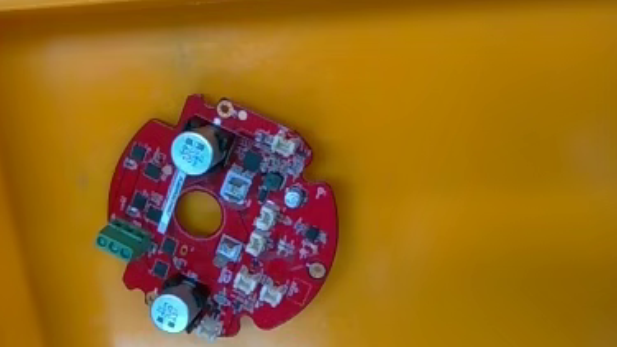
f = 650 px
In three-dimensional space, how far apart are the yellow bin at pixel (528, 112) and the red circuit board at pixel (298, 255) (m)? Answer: About 0.101 meters
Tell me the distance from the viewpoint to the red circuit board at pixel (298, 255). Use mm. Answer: About 243 millimeters
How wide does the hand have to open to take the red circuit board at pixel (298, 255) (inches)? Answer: About 3.5 inches
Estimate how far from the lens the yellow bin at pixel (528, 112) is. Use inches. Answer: About 9.5 inches
